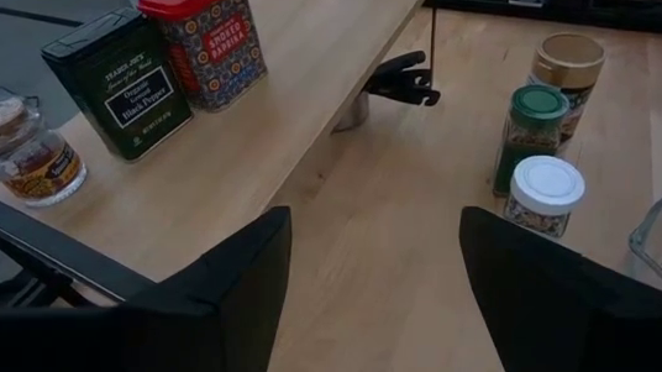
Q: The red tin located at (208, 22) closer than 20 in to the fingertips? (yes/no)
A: Yes
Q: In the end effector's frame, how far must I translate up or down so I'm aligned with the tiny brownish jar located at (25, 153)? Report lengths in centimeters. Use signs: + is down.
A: 2.1
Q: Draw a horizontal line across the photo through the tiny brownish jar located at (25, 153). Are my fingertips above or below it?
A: Below
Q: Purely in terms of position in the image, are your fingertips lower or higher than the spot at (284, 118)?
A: Lower
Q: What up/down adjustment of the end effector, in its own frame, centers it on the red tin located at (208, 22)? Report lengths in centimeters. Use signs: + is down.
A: -5.0
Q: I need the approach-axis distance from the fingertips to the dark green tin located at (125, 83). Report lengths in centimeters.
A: 14.8
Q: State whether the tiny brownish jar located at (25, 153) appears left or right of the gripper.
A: left
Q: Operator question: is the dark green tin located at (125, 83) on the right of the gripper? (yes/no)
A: No
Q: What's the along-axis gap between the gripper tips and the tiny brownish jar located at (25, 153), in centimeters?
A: 12.1
